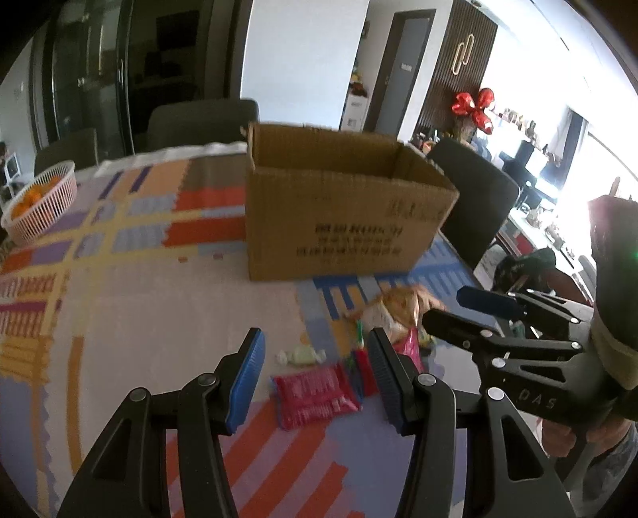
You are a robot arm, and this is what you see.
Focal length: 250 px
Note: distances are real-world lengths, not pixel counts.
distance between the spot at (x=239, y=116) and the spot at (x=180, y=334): 0.677 m
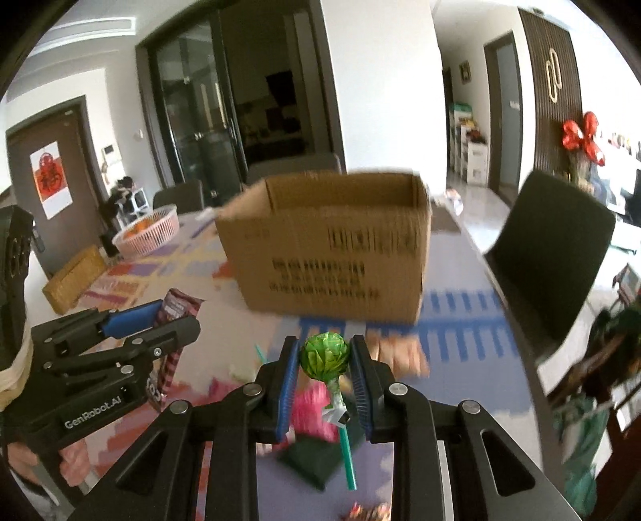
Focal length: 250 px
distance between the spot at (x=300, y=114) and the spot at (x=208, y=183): 0.915 m
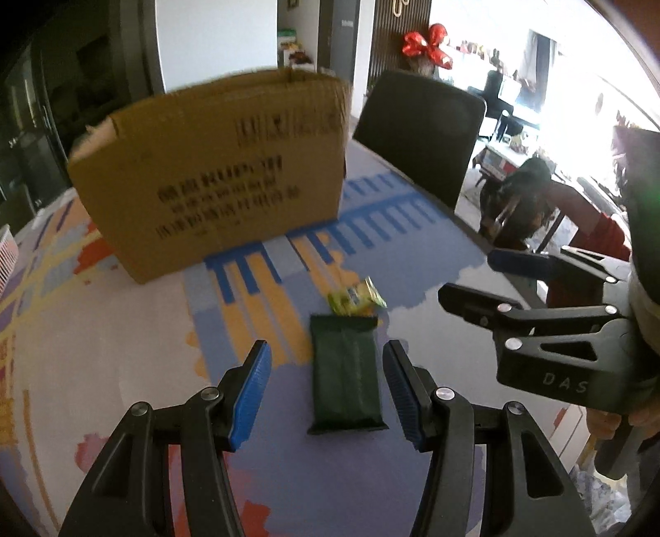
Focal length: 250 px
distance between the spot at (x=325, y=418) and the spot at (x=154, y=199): 0.200 m
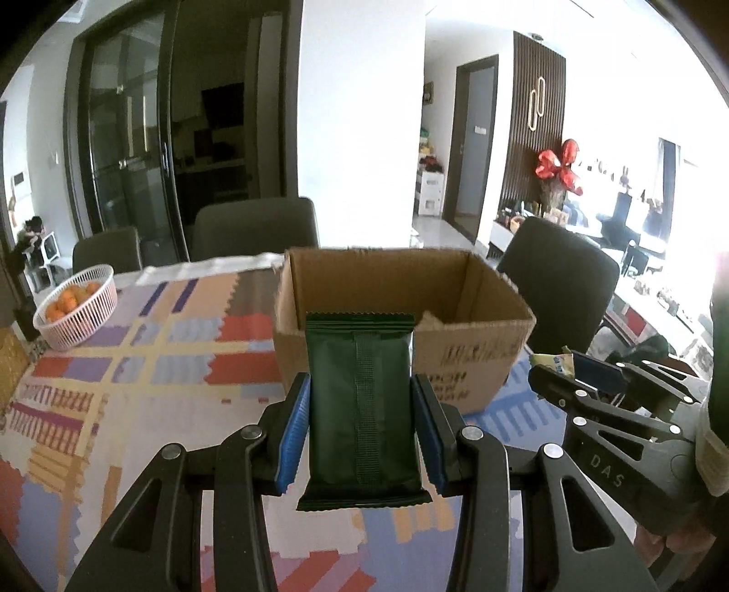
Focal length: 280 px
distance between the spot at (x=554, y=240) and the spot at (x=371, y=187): 0.939 m
